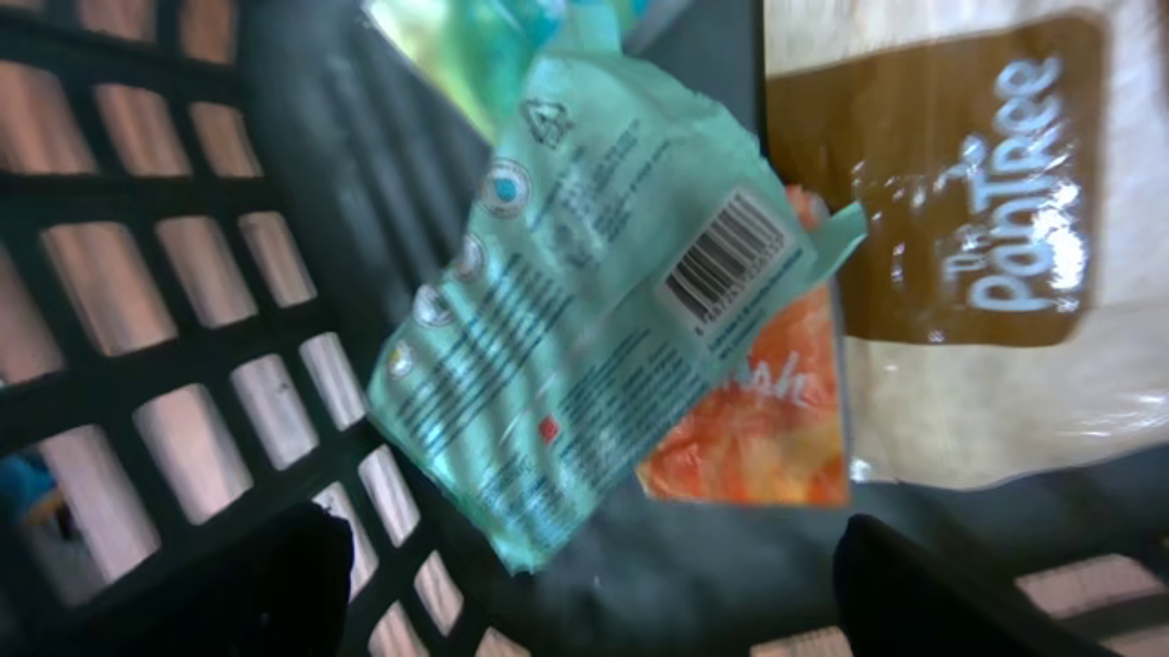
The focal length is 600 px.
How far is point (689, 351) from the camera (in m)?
0.124
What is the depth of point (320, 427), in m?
0.150
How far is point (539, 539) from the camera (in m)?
0.152
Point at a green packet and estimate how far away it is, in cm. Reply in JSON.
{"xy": [640, 254], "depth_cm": 12.5}
